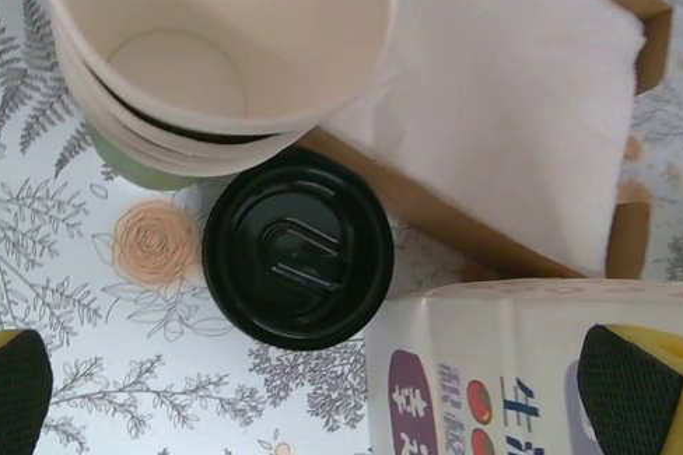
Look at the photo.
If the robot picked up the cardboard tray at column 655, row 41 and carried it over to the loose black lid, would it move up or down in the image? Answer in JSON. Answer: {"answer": "down"}
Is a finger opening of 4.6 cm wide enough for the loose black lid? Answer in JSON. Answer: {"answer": false}
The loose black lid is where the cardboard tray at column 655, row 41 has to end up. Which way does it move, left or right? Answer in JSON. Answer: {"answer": "left"}
